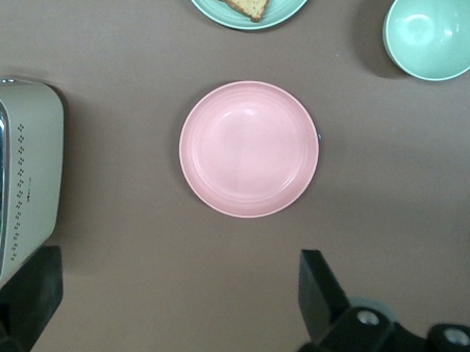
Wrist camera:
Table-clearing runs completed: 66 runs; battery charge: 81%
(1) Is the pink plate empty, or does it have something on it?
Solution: The pink plate is empty.
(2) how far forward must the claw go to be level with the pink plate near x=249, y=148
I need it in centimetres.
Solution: 43.9 cm
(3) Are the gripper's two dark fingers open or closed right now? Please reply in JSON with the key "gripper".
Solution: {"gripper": "open"}
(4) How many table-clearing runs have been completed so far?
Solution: So far, 66 runs have been completed.
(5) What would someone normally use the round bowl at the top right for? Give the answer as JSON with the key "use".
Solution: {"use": "holding food"}
